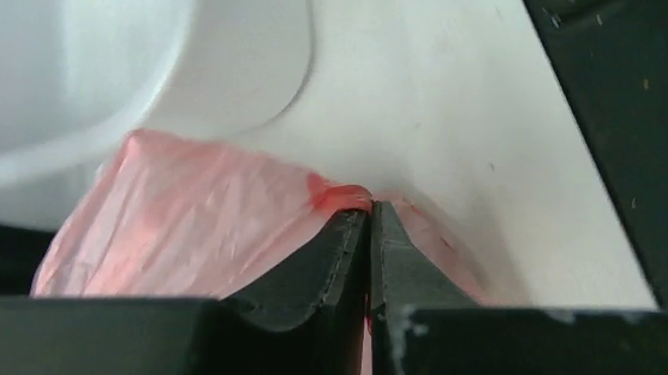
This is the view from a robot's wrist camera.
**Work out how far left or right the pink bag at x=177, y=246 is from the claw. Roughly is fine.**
7 centimetres left

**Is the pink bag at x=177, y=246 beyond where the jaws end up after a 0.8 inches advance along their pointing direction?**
No

